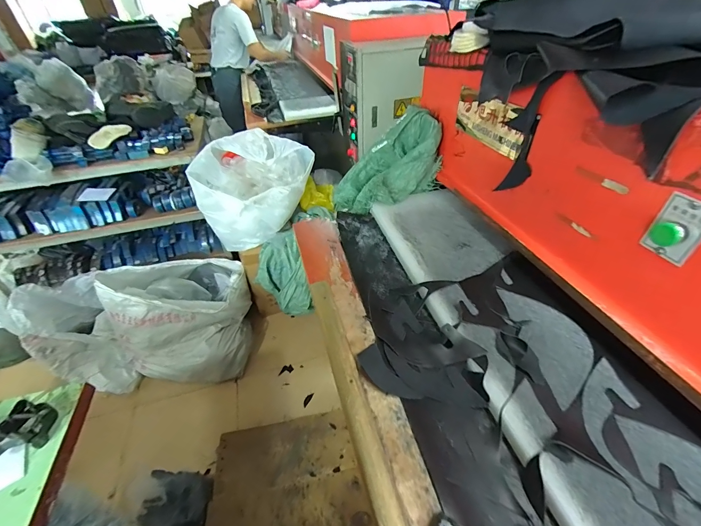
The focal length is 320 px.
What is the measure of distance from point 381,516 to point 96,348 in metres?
1.589

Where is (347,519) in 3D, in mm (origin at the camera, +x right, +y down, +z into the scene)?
(-9, 891, 1118)

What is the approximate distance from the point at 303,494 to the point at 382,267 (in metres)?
0.935

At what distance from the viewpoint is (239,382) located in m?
1.616

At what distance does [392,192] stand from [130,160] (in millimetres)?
1193

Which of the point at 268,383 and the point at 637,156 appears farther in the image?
the point at 268,383

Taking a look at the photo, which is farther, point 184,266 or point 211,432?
point 184,266

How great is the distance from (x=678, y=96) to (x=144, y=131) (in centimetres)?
186.1

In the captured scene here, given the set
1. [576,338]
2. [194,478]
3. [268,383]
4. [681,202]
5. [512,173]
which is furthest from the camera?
[268,383]

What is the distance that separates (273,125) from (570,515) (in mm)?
1870

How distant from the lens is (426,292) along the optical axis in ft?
2.312

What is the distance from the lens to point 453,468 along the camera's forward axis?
0.475 m

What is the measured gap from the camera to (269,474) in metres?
1.215

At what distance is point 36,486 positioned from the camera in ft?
2.218

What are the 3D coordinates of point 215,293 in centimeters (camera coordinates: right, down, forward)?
(-71.5, 16.5, 171.1)

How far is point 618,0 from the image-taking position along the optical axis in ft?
2.180

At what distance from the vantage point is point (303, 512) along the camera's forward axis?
1121mm

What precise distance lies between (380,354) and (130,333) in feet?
4.258

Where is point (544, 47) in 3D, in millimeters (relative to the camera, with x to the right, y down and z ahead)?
(336, -372, 555)

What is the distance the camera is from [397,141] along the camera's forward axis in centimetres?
104.2

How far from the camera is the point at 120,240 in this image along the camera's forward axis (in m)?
1.644

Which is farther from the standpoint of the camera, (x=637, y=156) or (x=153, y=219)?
(x=153, y=219)

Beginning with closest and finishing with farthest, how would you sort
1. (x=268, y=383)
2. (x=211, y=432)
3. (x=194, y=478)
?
(x=194, y=478)
(x=211, y=432)
(x=268, y=383)
